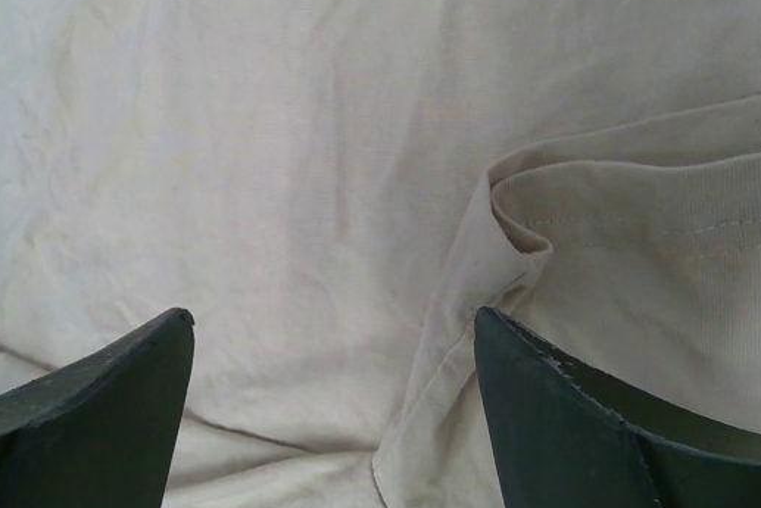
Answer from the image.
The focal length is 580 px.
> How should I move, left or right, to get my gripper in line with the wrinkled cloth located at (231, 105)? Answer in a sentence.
Relative to the gripper, the wrinkled cloth located at (231, 105) is on the left.
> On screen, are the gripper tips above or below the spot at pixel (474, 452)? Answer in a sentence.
The gripper tips appear above the spot at pixel (474, 452) in the image.
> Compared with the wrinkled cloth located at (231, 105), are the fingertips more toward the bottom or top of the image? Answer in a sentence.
The fingertips are nearer the bottom of the image than the wrinkled cloth located at (231, 105).
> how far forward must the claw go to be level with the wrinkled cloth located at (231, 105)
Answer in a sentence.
Measured along the approach axis, the fingertips are short of the wrinkled cloth located at (231, 105) by 10.2 cm.
